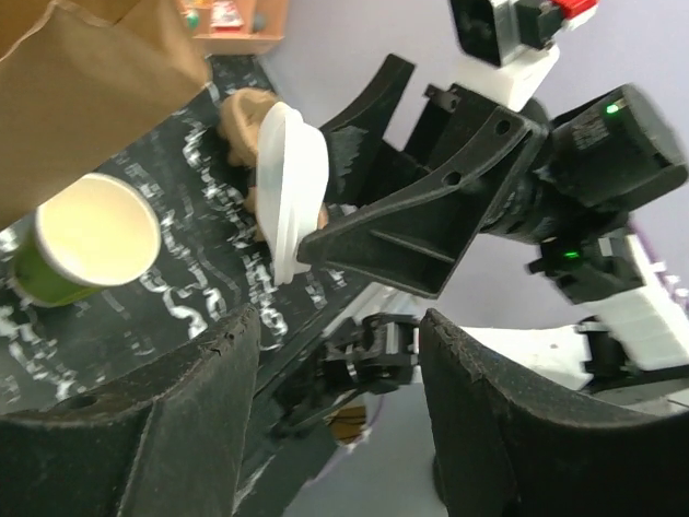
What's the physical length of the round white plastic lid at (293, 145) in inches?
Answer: 3.3
